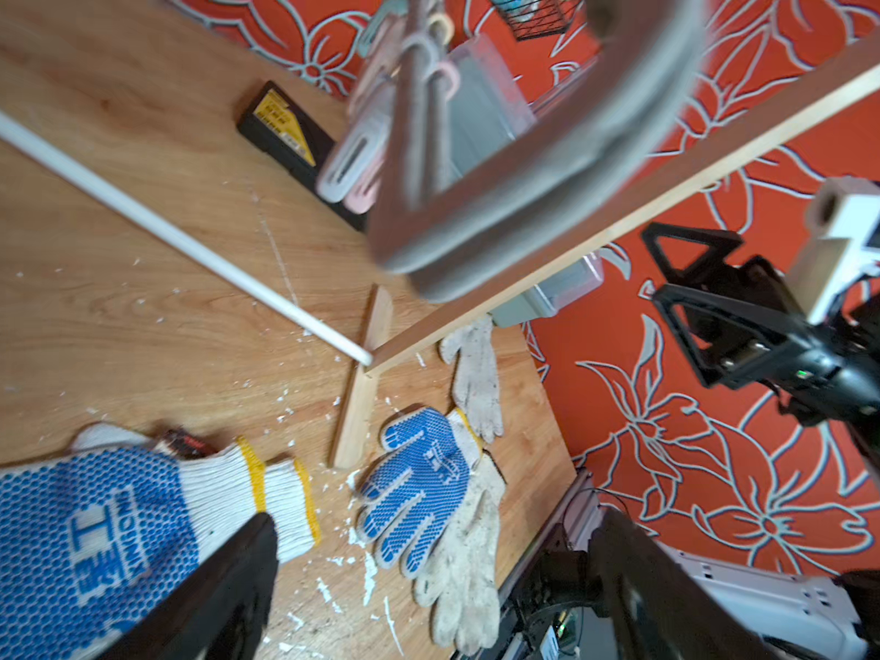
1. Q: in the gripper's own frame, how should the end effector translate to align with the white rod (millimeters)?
288 mm left and 78 mm up.
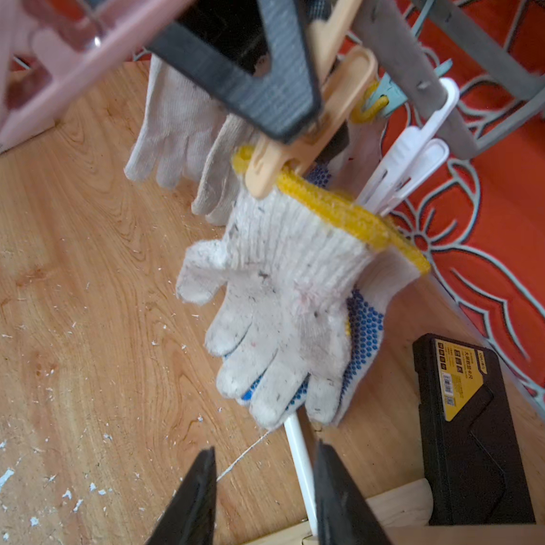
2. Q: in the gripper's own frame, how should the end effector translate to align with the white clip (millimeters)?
71 mm right and 70 mm up.
